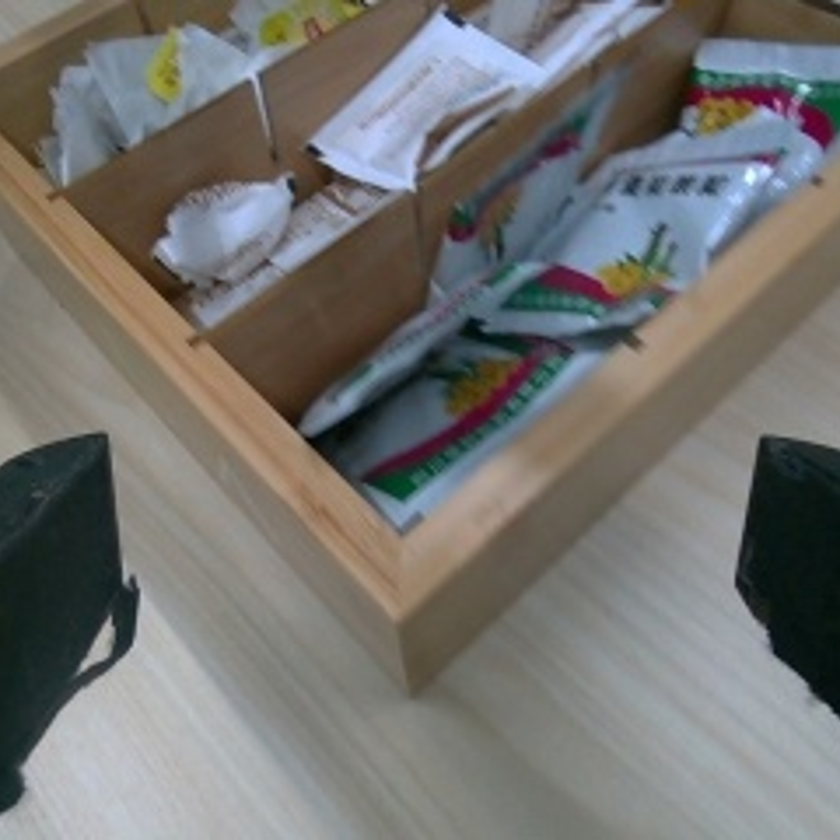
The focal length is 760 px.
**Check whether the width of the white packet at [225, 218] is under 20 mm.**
no

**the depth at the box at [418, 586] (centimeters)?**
roughly 14.3 cm

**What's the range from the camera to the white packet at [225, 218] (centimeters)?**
roughly 22.8 cm

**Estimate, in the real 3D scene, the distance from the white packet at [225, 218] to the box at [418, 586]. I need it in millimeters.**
roughly 135 mm

